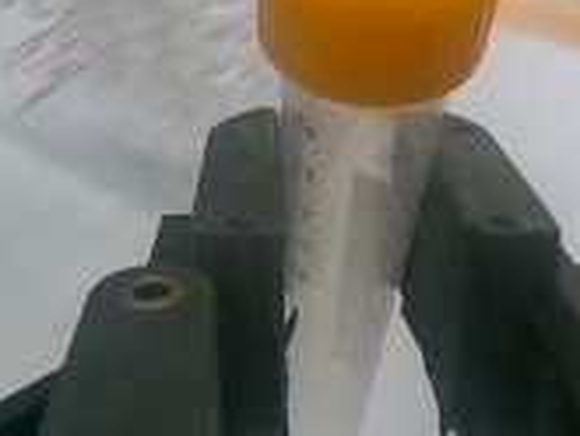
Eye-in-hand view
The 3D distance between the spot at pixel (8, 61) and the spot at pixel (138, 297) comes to 33.3 cm.
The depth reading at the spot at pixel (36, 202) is 34.1 cm.
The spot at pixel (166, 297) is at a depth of 7.4 cm.
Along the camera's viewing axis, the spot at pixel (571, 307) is 7.2 cm out.
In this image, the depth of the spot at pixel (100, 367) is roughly 6.3 cm.
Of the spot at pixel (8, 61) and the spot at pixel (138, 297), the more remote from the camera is the spot at pixel (8, 61).
